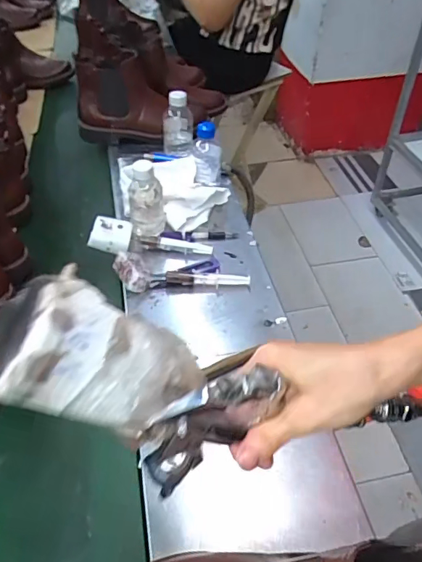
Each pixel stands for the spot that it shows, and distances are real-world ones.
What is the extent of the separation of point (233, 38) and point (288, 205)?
883 mm

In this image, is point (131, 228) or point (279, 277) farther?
point (279, 277)

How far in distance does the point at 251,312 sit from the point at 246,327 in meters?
0.029

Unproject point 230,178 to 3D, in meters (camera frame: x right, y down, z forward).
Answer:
(0.039, -0.207, 0.931)

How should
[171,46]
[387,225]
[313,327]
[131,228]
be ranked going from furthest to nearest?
[387,225] > [313,327] > [171,46] > [131,228]

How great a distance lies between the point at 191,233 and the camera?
0.798m

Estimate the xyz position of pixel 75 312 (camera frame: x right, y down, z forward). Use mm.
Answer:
(-86, 20, 296)

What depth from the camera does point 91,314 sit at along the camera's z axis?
12.07 inches

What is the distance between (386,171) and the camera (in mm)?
2087

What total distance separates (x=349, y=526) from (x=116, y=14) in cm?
123.8

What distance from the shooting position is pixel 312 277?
187.5cm

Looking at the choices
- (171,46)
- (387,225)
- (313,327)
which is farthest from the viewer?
(387,225)

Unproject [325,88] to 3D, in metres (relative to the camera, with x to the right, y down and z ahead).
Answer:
(0.560, -0.946, 2.257)

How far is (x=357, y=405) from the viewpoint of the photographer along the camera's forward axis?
0.289 m

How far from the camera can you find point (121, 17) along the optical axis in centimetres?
115.9

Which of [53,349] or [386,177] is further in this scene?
[386,177]

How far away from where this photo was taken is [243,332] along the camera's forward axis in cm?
66.5

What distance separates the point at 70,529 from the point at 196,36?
4.446ft

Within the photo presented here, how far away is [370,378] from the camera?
28.9 centimetres

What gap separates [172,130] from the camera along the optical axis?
0.970 m

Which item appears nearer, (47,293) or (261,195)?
(47,293)

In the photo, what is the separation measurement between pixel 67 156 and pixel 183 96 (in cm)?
30.9

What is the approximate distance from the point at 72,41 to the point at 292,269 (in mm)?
1200
